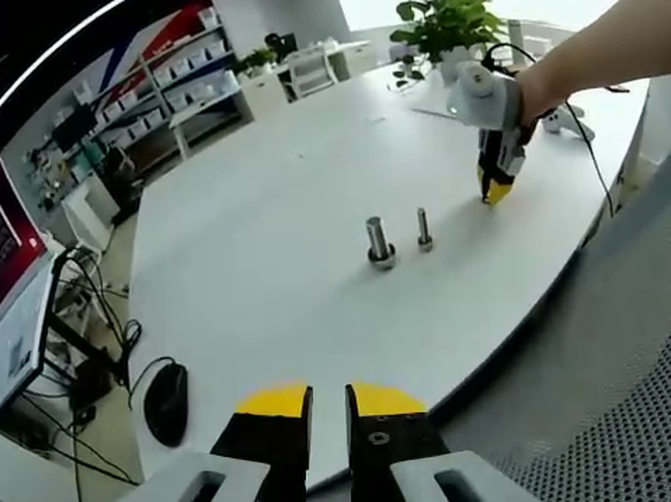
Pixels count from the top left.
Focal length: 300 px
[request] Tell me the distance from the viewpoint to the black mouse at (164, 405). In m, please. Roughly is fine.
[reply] 0.28 meters
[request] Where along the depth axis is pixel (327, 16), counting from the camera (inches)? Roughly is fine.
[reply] 140 inches
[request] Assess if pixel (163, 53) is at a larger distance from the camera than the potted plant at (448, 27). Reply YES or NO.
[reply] YES
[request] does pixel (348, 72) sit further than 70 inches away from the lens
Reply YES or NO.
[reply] YES
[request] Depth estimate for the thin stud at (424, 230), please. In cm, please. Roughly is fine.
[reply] 36 centimeters
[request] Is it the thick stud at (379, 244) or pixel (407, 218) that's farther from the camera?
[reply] pixel (407, 218)
